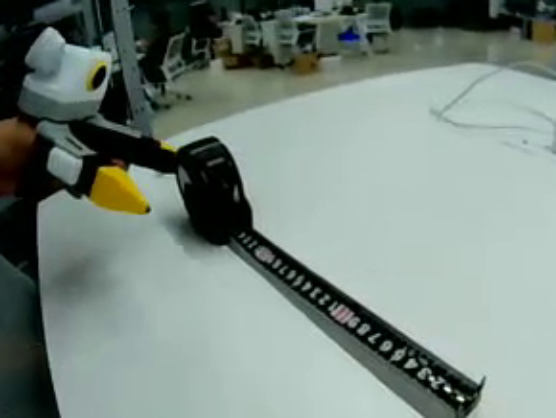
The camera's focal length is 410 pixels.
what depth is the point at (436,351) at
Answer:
21.8 centimeters
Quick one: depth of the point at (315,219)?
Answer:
36.3 centimeters
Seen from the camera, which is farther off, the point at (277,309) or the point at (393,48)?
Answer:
the point at (393,48)
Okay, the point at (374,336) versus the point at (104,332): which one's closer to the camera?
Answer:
the point at (374,336)
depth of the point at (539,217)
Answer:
32.1 centimeters
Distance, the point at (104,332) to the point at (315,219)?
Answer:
20.4 centimeters
